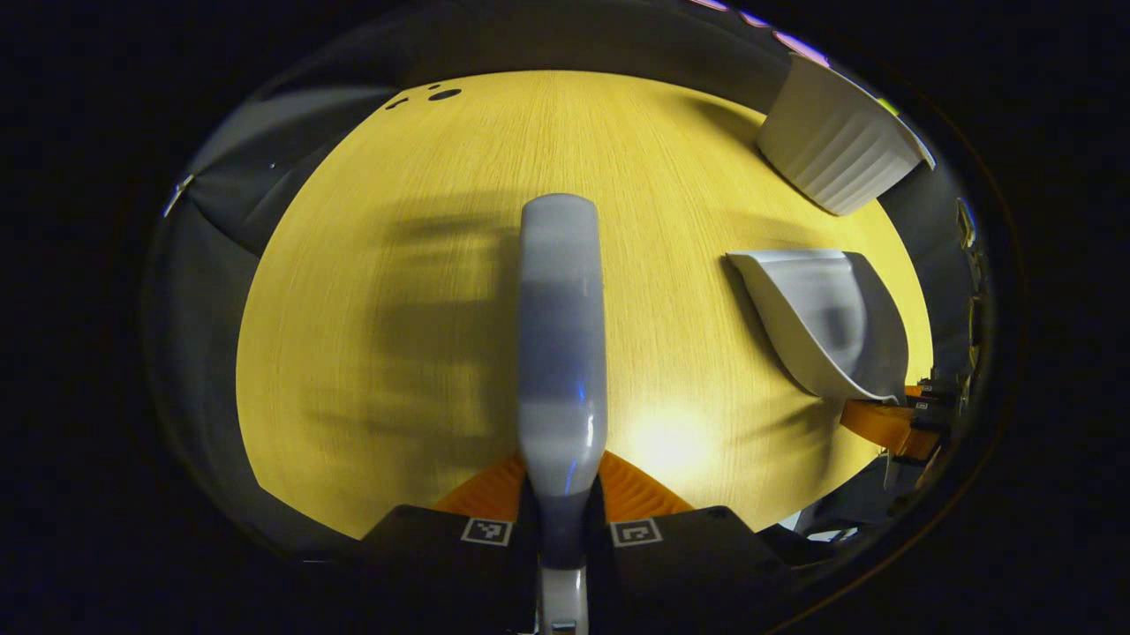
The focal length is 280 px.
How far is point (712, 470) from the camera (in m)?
0.151
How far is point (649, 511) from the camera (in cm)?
7.5
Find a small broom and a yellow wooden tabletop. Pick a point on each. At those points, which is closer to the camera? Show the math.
Small broom: pixel (561, 344), depth ≈ 10.4 cm
Yellow wooden tabletop: pixel (423, 265), depth ≈ 16.5 cm
Comparison: 10.4 < 16.5
Closer: small broom
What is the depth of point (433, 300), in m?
0.162
